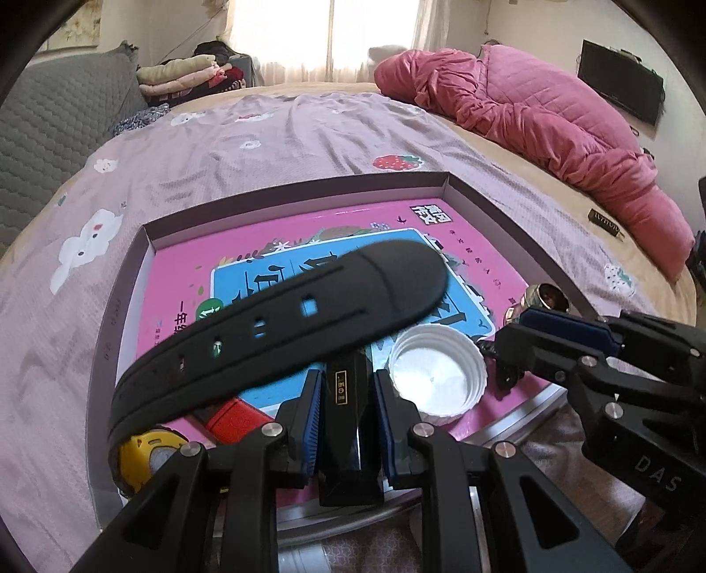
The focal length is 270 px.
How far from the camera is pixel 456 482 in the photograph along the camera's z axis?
55mm

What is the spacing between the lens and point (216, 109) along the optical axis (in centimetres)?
55.9

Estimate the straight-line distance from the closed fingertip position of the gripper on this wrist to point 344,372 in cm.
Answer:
2.5

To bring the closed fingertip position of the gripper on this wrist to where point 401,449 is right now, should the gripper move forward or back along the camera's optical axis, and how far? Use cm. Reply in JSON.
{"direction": "back", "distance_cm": 5.8}

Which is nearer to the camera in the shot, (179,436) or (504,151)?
(179,436)

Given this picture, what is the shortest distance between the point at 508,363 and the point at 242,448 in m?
0.121

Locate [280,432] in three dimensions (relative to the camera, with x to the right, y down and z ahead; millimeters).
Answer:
(-21, 38, 76)

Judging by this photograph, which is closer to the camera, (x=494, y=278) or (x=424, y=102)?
(x=494, y=278)

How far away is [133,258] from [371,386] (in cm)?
19.4

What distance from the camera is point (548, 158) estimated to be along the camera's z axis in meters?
0.466

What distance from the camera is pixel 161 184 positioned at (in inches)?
11.17

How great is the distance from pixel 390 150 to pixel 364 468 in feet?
1.361

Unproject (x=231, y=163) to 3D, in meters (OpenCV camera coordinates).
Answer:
(-0.165, -0.201, 0.311)

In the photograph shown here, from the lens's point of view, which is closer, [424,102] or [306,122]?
[306,122]

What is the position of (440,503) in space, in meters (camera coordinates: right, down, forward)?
(0.021, 0.046, 0.049)

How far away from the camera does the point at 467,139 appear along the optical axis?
51.3 cm

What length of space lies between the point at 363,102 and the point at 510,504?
80.3 cm

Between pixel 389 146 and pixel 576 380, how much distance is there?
0.415 m

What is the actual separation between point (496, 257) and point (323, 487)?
208 mm

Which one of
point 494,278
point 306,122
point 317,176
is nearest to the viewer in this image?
point 494,278

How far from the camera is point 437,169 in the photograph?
316 mm

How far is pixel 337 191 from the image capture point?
0.226m

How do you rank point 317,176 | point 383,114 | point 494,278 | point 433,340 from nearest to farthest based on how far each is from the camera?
point 433,340, point 494,278, point 317,176, point 383,114

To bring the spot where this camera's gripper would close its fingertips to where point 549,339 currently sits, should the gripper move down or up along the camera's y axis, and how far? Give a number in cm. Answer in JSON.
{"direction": "up", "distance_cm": 2.2}

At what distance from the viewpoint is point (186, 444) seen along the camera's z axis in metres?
0.065

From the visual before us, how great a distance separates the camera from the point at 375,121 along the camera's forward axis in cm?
44.3

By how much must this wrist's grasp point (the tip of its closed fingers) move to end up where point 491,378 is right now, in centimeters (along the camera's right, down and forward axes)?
(7.9, 0.5, 0.3)
